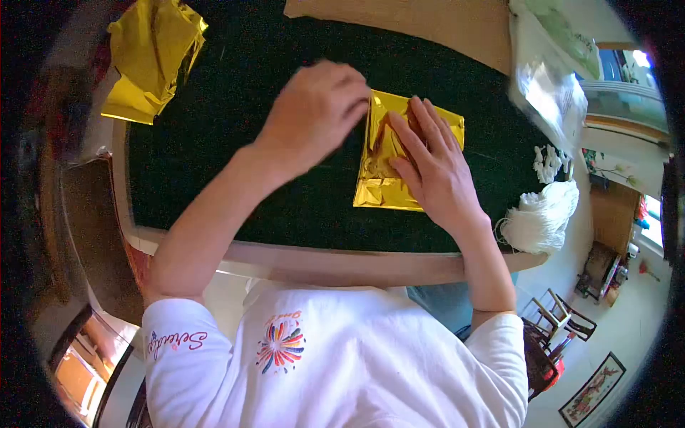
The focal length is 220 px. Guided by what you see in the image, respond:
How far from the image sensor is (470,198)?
219 millimetres

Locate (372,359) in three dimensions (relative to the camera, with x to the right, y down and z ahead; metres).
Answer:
(0.029, 0.156, 0.191)

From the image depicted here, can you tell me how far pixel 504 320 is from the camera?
0.217m

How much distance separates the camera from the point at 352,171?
251 millimetres

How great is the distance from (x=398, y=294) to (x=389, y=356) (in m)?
0.102

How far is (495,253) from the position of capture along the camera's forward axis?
0.236 m

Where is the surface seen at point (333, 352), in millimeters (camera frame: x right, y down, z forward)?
(-11, 145, 191)

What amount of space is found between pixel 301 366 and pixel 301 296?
0.285ft

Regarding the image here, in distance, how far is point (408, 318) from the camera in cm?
24.9

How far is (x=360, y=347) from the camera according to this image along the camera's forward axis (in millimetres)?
204

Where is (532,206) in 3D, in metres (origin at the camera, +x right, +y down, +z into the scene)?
(0.318, -0.008, 0.270)

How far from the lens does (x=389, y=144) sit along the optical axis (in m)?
0.241

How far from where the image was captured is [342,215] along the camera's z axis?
26.2cm

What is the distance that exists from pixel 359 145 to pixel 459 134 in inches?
5.27

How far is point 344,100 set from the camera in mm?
169
